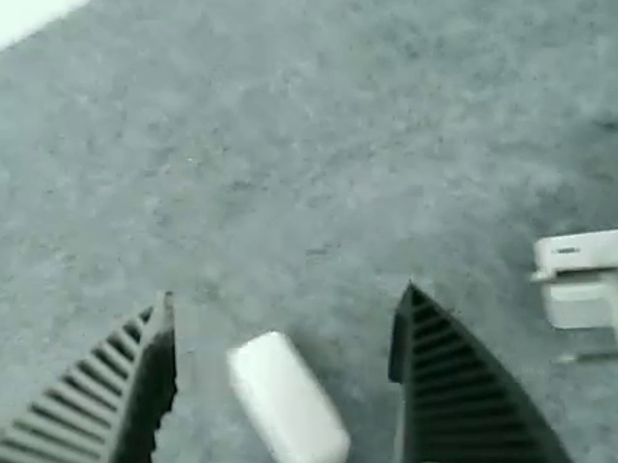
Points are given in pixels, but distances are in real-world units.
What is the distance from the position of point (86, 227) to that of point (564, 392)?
0.22 metres

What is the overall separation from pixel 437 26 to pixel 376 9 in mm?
38

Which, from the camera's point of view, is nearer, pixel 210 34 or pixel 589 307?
pixel 589 307

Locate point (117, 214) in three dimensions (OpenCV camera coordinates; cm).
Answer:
(-9.6, -0.8, 32.2)

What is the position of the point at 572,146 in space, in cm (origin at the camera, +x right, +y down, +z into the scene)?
(11.1, -3.7, 29.2)

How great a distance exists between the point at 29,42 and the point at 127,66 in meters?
0.09

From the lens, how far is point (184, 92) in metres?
0.36

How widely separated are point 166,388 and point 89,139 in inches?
10.72

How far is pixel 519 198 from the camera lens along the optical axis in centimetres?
28.2

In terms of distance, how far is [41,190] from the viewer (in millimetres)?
343

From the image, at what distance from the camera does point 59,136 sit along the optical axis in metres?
0.36

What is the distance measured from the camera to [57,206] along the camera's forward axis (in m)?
0.33

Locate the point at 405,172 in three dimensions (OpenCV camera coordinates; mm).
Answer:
(43, -27, 301)

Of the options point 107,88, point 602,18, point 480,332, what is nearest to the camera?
point 480,332

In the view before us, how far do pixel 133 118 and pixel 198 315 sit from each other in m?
0.14

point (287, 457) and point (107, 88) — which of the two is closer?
point (287, 457)

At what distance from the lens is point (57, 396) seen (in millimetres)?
95

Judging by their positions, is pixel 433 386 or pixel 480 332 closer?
pixel 433 386

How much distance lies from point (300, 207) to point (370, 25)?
123 millimetres

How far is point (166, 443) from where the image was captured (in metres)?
0.25

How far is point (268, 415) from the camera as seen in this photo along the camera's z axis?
8.81 inches

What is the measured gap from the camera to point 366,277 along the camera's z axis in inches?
10.86

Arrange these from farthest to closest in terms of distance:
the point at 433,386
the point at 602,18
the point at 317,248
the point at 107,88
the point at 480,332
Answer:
the point at 107,88 > the point at 602,18 > the point at 317,248 > the point at 480,332 > the point at 433,386
